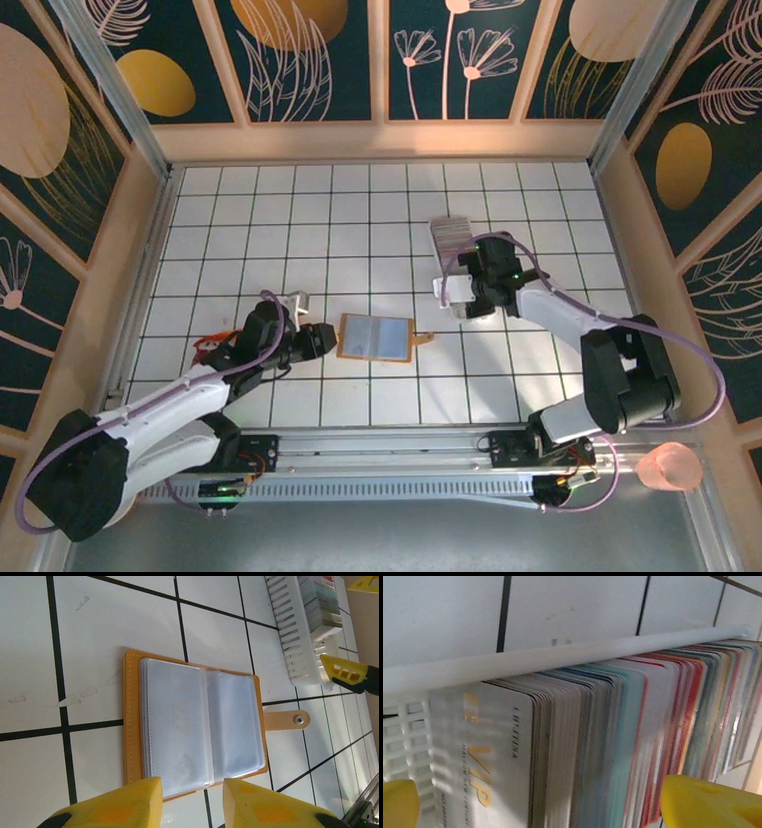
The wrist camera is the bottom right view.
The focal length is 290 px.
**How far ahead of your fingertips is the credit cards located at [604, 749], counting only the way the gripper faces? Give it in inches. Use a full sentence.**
Moving straight along its axis, the tool tip reaches the level of the credit cards located at [604, 749] after 0.7 inches.

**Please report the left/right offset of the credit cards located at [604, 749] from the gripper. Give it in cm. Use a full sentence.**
The TCP must translate sideways to align with the credit cards located at [604, 749], by 2.5 centimetres to the right.

